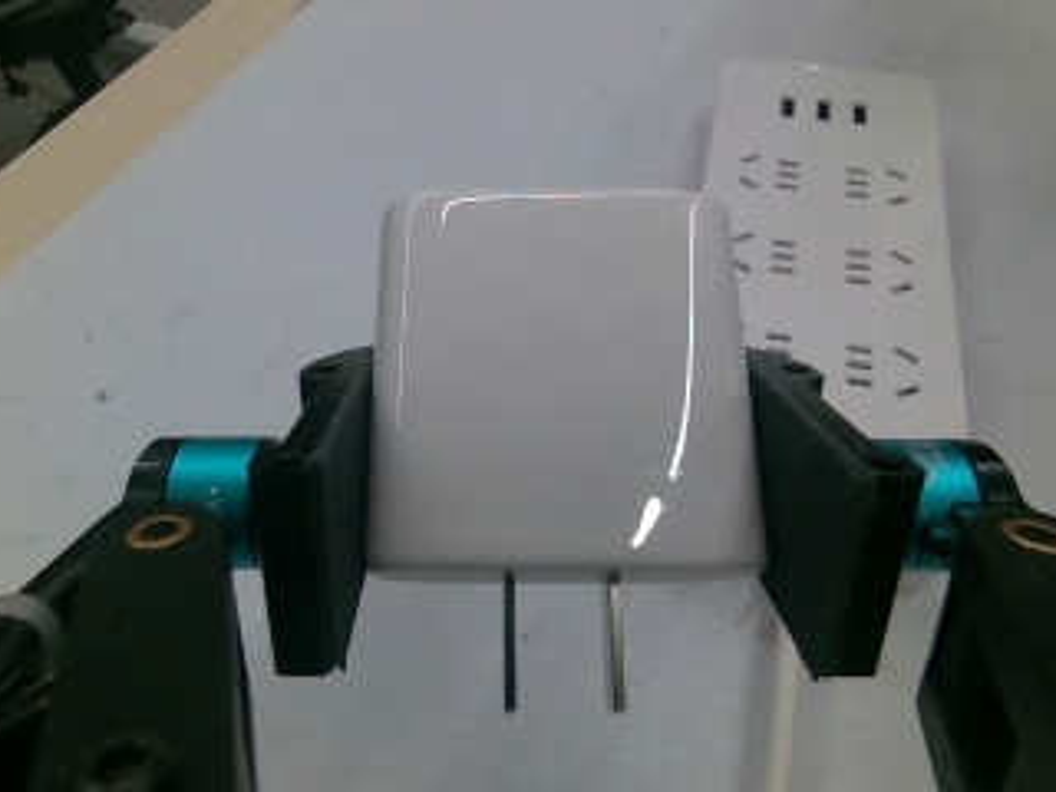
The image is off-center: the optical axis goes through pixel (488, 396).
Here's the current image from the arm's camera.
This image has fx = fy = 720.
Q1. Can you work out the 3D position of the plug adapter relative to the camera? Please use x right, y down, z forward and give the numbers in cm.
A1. (0.9, 0.6, 9.1)

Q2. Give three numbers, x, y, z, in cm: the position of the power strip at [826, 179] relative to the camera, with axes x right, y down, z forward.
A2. (12.9, -8.3, 27.2)

